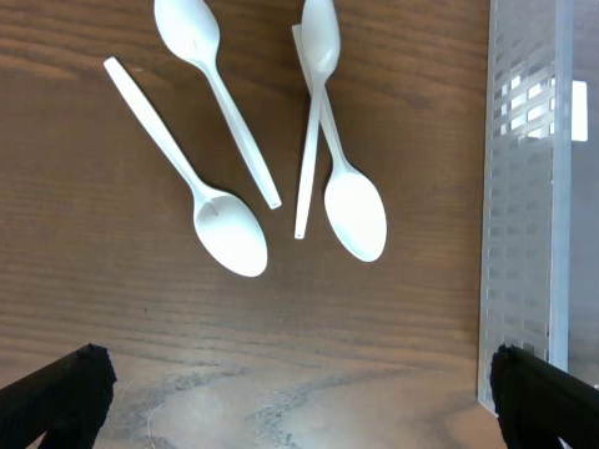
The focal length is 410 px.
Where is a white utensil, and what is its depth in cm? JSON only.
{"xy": [226, 225], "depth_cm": 25.6}
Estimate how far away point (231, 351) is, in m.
0.261
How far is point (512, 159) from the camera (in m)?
0.252
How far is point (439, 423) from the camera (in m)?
0.274
